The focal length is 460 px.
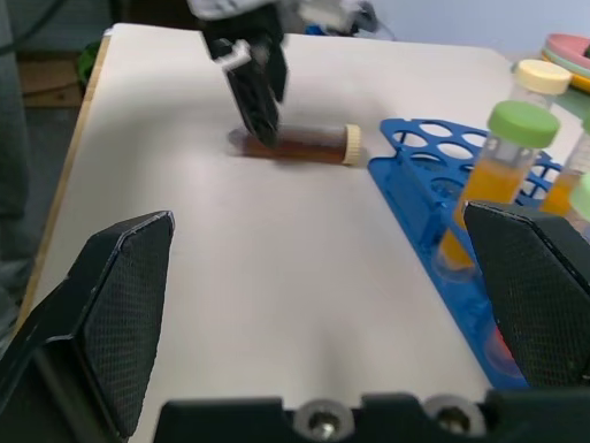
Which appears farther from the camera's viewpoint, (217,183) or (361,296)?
(217,183)

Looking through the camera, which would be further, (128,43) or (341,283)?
(128,43)

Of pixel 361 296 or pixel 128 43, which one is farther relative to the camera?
pixel 128 43

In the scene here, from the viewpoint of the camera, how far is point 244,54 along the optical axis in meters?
0.32

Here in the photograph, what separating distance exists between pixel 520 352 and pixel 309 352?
0.526ft

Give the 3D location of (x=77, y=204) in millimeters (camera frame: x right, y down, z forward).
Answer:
(-147, -12, 302)

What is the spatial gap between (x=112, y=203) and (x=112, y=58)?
0.900ft

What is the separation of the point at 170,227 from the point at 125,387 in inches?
1.51

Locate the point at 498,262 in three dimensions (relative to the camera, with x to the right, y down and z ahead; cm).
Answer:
(4.0, 0.8, 9.1)

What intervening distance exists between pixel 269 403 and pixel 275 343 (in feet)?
0.62

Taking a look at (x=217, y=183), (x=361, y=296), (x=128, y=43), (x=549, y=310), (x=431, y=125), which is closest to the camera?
(x=549, y=310)

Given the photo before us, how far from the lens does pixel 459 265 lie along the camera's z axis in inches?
11.12

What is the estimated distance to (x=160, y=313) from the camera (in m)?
0.09

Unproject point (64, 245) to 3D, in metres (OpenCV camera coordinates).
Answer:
(-0.140, 0.015, 0.271)

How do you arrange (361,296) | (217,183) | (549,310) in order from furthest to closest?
(217,183), (361,296), (549,310)

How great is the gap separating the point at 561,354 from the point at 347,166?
32.4 centimetres

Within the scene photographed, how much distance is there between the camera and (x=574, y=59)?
591 millimetres

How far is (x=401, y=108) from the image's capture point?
48.9cm

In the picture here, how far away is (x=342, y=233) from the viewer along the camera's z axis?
31.4 cm

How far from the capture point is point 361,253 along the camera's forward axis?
0.984 ft

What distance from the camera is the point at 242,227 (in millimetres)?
303

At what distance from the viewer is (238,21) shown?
0.981 ft
